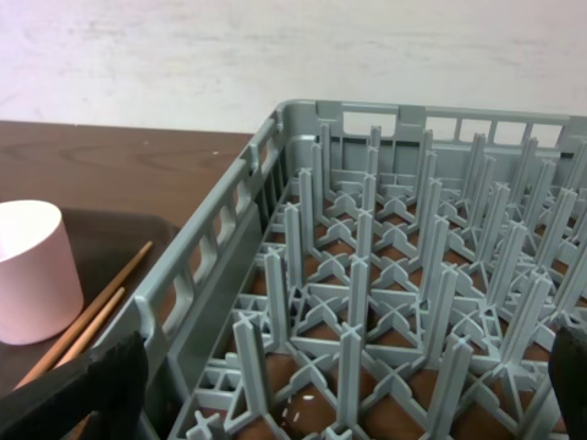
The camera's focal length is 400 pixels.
<question>how far do I still have to push forward to be even with the pinkish cup
A: 232 mm
B: 139 mm</question>
<answer>B</answer>
<question>Where does the pinkish cup sit, left or right, with respect to the gripper?
A: left
B: right</question>
<answer>A</answer>
